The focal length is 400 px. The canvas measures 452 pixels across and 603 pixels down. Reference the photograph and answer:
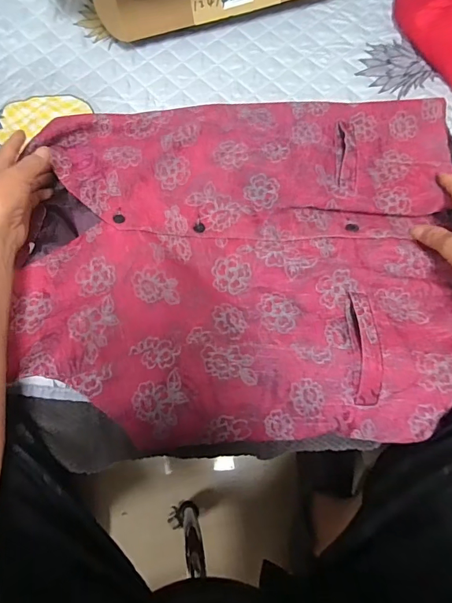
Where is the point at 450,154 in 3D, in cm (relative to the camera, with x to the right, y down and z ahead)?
(29.7, -20.0, 55.9)

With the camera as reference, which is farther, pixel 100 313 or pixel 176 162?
pixel 176 162

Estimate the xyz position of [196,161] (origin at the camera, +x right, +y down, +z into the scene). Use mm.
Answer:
(-39, -182, 497)

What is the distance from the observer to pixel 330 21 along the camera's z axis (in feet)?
2.053

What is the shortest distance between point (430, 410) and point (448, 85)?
0.473 m

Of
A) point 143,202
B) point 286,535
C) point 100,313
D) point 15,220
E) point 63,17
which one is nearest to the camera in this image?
point 15,220

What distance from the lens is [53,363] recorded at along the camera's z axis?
403 millimetres

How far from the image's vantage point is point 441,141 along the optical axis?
565mm

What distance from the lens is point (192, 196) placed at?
0.497 meters

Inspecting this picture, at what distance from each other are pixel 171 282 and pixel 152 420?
0.143m

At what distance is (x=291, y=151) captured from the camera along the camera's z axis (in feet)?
1.669

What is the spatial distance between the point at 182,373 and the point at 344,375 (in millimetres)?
166

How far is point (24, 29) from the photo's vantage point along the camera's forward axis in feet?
1.848

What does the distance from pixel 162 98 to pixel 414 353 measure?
46.4cm

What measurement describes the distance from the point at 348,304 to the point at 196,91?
1.227 feet

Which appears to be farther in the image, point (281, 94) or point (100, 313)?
point (281, 94)

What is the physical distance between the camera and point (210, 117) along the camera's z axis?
1.670 feet

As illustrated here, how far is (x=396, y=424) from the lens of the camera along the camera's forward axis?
45.9cm

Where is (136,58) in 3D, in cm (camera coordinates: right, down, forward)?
(-14.0, -38.2, 56.8)

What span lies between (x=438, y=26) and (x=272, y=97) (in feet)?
0.862

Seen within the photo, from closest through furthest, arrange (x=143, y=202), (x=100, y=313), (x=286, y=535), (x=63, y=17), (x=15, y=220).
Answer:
(x=15, y=220), (x=100, y=313), (x=143, y=202), (x=63, y=17), (x=286, y=535)

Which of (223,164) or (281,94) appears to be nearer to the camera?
(223,164)

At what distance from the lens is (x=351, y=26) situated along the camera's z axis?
627 millimetres
